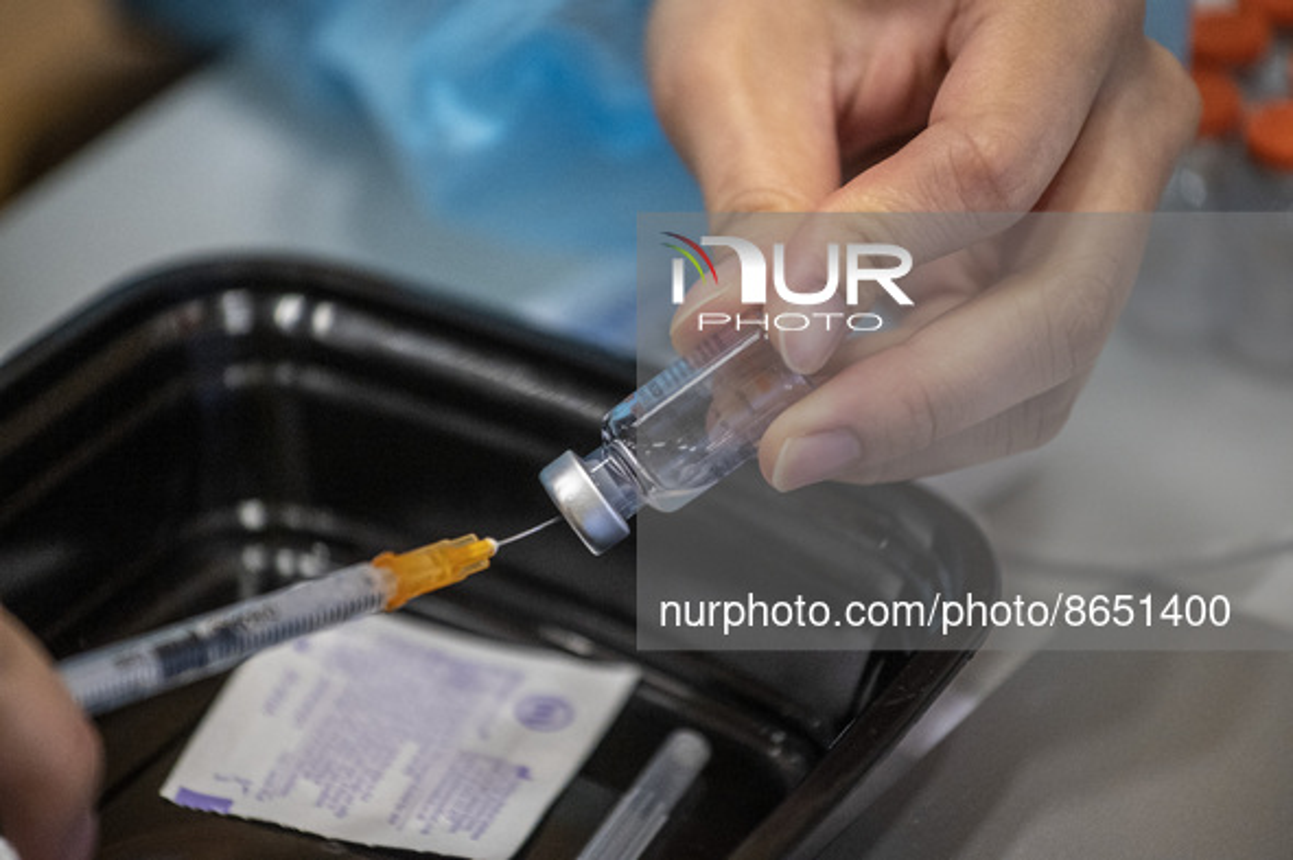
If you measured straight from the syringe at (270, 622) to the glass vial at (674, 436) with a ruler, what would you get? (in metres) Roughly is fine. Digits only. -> 0.07
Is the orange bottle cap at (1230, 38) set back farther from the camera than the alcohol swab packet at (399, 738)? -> yes
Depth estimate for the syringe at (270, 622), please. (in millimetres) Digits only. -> 324
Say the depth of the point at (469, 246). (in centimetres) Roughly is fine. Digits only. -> 49
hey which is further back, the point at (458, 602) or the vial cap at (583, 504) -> point at (458, 602)
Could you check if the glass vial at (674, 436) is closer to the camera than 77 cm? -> yes
